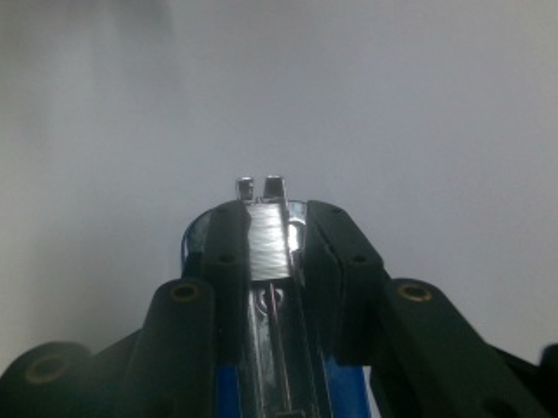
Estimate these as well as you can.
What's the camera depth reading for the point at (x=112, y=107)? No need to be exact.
Approximately 177 millimeters.

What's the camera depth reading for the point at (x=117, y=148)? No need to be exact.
Approximately 166 millimeters.

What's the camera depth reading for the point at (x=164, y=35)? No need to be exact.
Approximately 202 millimeters.

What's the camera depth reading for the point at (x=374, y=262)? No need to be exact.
Approximately 73 millimeters.

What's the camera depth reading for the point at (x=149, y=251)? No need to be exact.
Approximately 145 millimeters.

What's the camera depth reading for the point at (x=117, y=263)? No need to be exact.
Approximately 141 millimeters.

